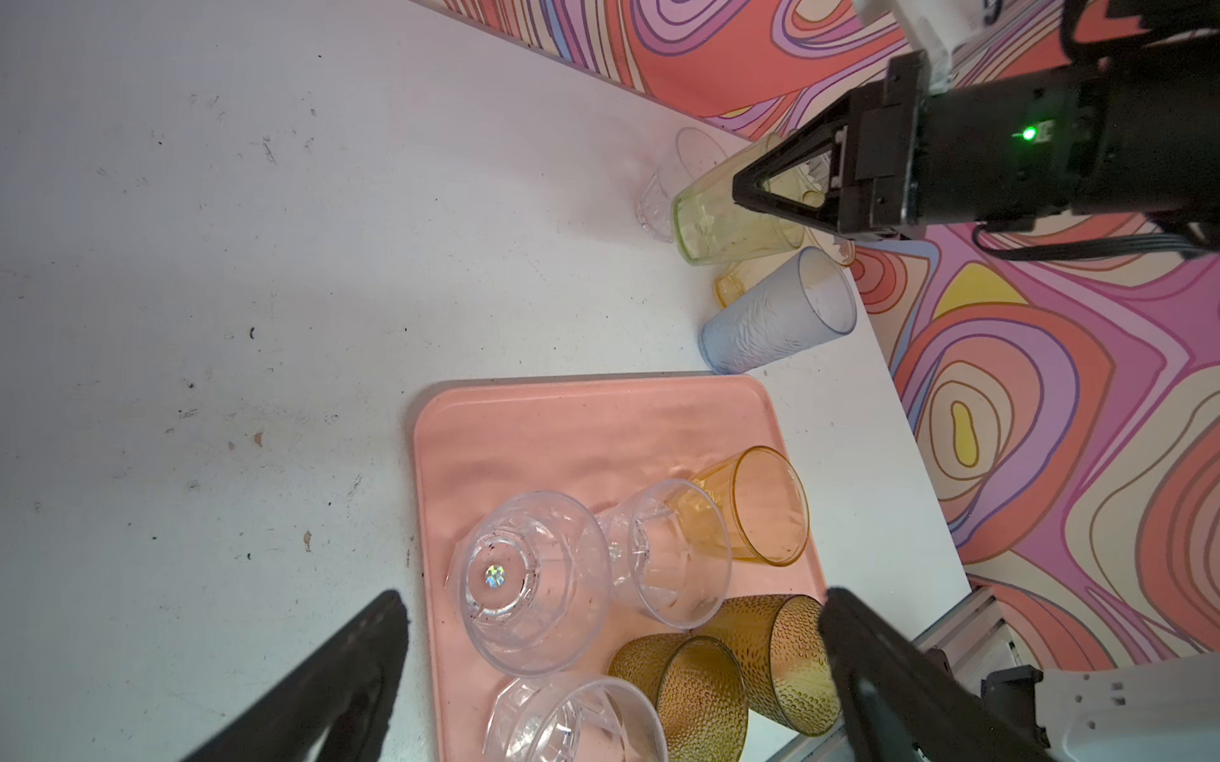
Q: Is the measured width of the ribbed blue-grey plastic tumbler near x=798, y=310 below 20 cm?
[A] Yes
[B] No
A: [A]
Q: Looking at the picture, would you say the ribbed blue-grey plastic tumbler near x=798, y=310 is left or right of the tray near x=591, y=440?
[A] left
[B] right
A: [B]
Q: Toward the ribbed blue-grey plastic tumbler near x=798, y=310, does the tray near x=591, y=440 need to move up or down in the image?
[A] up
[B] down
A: [A]
